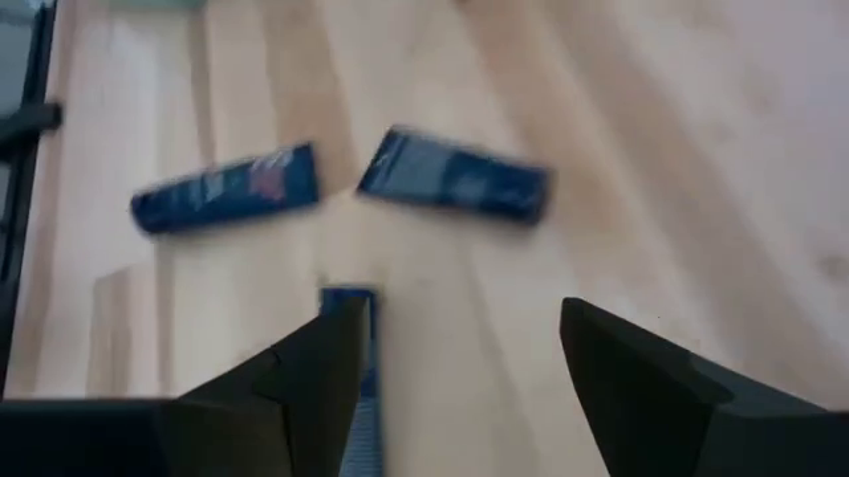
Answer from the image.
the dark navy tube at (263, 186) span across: 3.1 cm
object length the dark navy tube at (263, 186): 10.3 cm
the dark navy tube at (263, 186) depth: 24.5 cm
